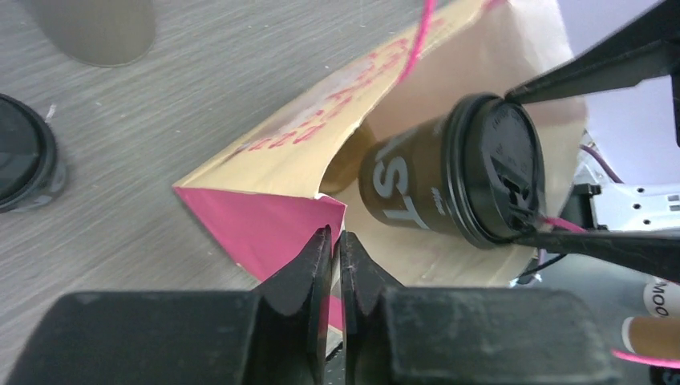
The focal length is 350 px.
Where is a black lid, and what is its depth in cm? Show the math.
Pixel: (20, 140)
Endpoints: (20, 104), (20, 190)
Size in pixels = 190 - 104 = 86 px
Physical size ≈ 6.3 cm
Depth = focal length * physical size / size in pixels = 350 * 6.3 / 86 = 25.6 cm
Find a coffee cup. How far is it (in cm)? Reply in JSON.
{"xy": [451, 178], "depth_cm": 17.5}
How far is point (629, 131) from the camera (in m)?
0.612
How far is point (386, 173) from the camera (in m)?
0.220
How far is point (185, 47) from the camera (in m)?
0.396
